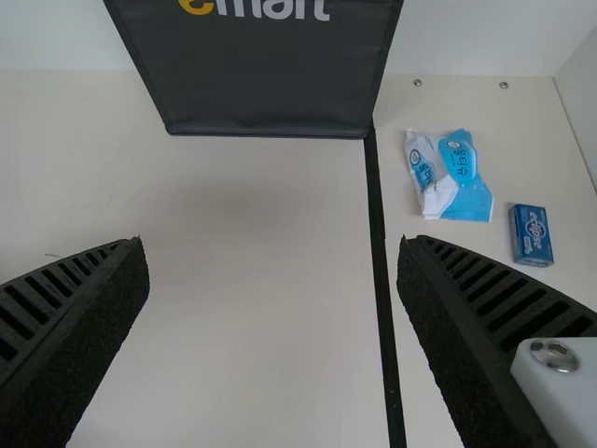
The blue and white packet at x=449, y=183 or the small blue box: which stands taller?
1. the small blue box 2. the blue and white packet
2. the blue and white packet
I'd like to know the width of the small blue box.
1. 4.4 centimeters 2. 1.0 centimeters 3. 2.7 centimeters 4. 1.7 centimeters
1. 4.4 centimeters
